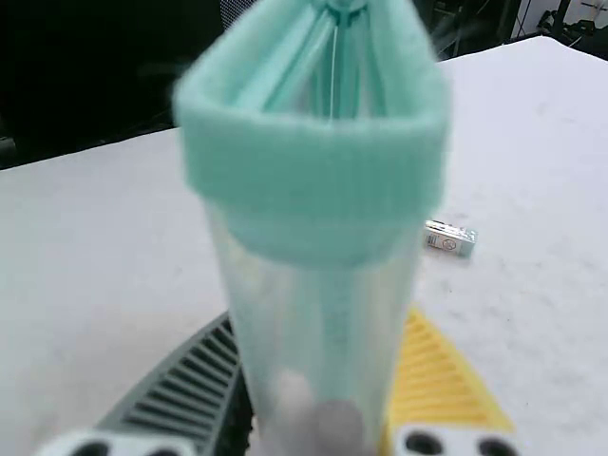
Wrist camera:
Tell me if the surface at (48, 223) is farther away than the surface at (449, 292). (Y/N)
Y.
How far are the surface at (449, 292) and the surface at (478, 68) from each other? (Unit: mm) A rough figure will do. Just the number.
414
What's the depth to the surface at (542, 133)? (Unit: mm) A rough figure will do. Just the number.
458
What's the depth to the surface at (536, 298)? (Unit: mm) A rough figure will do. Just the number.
293
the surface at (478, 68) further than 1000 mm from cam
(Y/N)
N.
